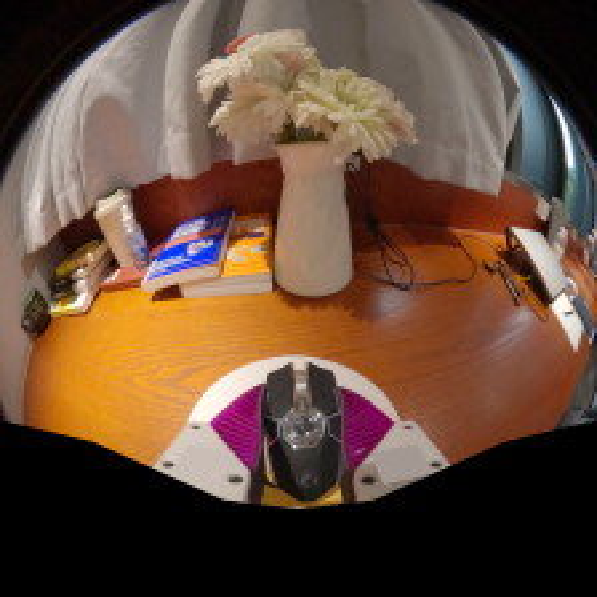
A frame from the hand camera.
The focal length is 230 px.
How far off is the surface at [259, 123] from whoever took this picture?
Somewhere near 186 millimeters.

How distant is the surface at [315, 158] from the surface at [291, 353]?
Best guess: 229 millimeters.

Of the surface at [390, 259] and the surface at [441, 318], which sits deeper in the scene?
I think the surface at [390, 259].

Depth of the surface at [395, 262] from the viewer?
Around 414 millimeters.

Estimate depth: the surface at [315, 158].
It's roughly 219 millimeters from the lens.

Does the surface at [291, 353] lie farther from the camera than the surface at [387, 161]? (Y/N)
N

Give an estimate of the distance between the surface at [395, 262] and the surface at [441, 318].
I get 147 millimeters.

